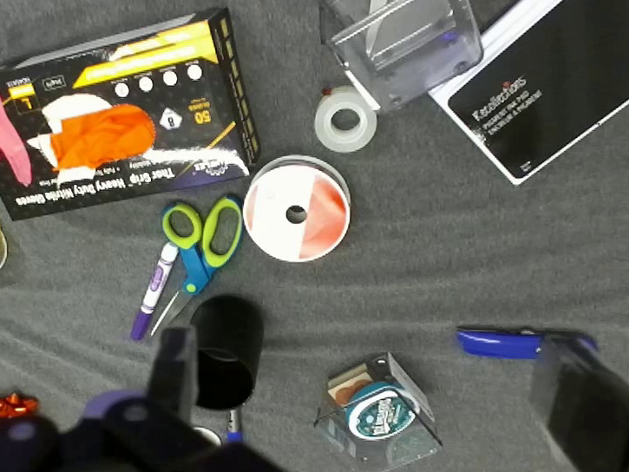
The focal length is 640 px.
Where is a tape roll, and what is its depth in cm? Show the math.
Pixel: (346, 142)
Opposite edges: (322, 96), (364, 147)
Apparent size = sqrt((364 - 322)^2 + (147 - 96)^2) = 66 px
Real size ≈ 5.9 cm
Distance = focal length * real size / apparent size = 640 * 5.9 / 66 = 57.2 cm
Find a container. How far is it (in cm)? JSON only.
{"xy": [421, 49], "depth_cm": 45.9}
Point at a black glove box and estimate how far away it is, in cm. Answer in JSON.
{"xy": [95, 127], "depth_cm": 54.8}
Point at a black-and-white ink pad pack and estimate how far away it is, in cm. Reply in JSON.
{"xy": [600, 67], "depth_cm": 50.8}
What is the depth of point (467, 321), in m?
0.67
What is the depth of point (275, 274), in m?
0.67
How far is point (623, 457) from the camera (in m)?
0.13
